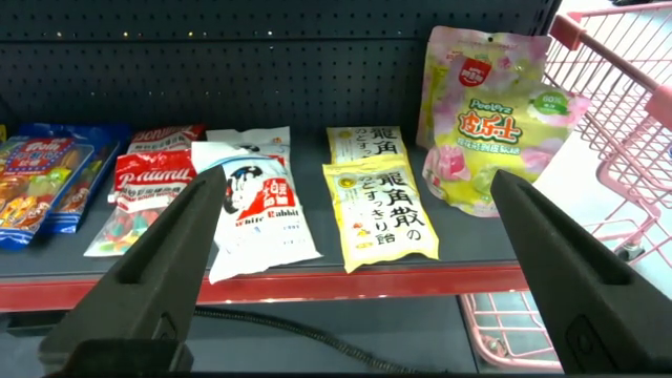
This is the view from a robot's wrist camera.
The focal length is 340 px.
Need the closer of the spot at 138,154 and the spot at 375,121 to the camera. Answer: the spot at 138,154
How far from the camera would you say the spot at 602,338 is? (in centimeters) Round it. Answer: 7 centimeters
Along the viewing direction, how far away is the spot at 54,291? (in centimeters) Round it. Answer: 42 centimeters
So how far away from us is the spot at 49,212 in this picture? (in centimeters) Round it. Answer: 45 centimeters
